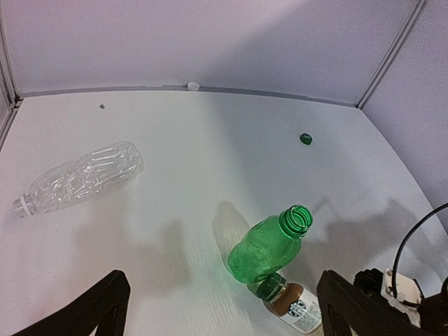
the labelled bottle near (72, 183) distance (gripper tips) ... 31.6 cm.
the green bottle near (271, 244) distance (gripper tips) ... 14.4 cm.
the small dark green plastic cap near (274, 283) distance (gripper tips) ... 21.7 cm.
